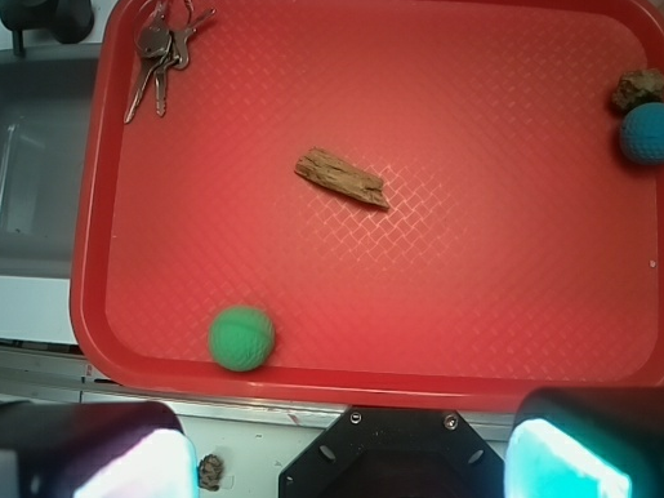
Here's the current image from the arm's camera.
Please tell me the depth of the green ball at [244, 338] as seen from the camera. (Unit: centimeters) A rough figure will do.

About 27 cm from the camera.

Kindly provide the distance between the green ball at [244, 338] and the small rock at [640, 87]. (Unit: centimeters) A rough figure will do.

It comes to 33 cm.

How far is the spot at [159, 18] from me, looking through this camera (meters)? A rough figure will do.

0.34 m or so.

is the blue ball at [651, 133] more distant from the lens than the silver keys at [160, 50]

No.

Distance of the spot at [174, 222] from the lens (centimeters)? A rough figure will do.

It's roughly 31 cm from the lens.

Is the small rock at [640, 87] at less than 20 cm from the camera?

No.

